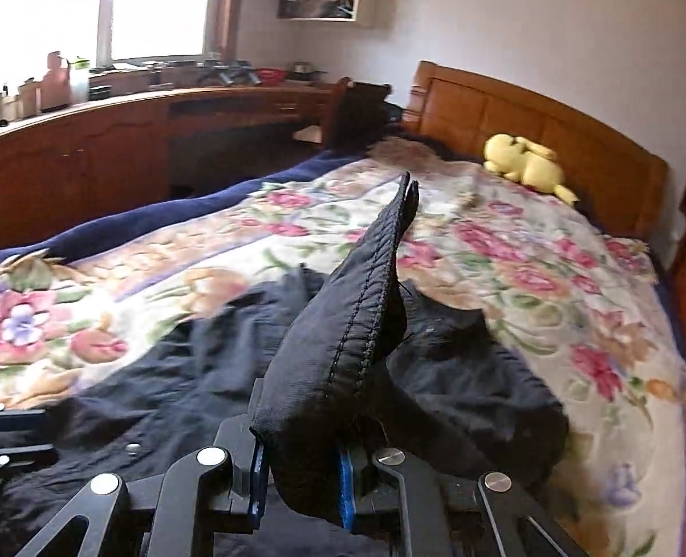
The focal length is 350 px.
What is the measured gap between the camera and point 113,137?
0.941 m

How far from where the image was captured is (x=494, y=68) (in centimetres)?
152.7

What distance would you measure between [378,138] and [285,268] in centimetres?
116.4

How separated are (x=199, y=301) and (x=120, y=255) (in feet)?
0.710

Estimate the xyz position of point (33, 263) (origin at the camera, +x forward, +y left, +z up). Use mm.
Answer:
(426, 516, 36)

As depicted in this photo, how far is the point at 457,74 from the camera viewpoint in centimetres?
160.2

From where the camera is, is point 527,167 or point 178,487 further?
point 527,167

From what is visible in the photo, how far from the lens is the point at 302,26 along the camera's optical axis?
1909mm

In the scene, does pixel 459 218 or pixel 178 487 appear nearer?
pixel 178 487

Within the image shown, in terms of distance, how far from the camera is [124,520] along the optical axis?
48mm

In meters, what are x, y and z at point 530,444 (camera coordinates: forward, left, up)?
(0.352, -0.234, -0.195)

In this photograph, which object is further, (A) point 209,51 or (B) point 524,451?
(A) point 209,51

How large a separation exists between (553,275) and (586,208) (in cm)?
90.6

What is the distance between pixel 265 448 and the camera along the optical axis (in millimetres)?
82

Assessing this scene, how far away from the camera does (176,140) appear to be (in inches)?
50.89

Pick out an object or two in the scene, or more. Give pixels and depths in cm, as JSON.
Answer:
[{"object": "cluttered desk", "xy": [86, 122], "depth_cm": 82.3}]

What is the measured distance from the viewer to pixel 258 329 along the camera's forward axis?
44.7 centimetres

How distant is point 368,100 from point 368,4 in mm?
810
